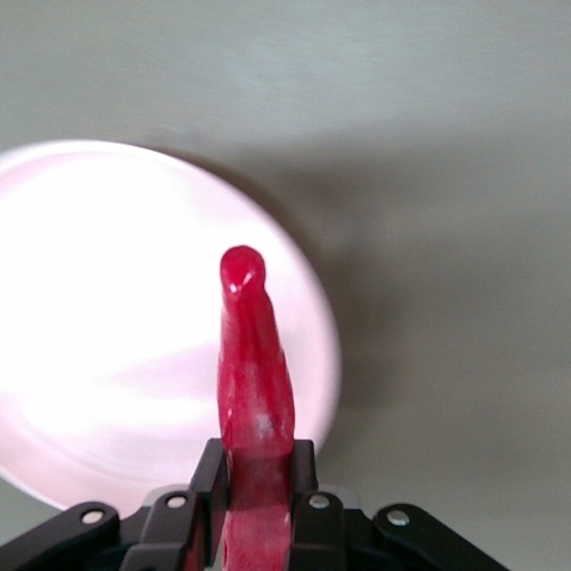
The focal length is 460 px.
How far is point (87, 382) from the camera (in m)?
0.24
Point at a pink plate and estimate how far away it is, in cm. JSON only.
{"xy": [62, 286], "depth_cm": 22.3}
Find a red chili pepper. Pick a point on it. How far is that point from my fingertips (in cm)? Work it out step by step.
Where the fingertips would meet: at (258, 466), depth ≈ 16.4 cm
Red chili pepper: at (256, 409), depth ≈ 13.4 cm
Ahead = object depth − fingertip depth = 13.4 − 16.4 = -3.0 cm
Right of the fingertips ≈ 0.1 cm
Down from the fingertips ≈ -2.8 cm
Distance = √(ahead² + right² + down²) = √((-3.0)² + 0.1² + (-2.8)²) = 4.1 cm
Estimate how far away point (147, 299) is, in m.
0.22
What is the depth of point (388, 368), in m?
0.23
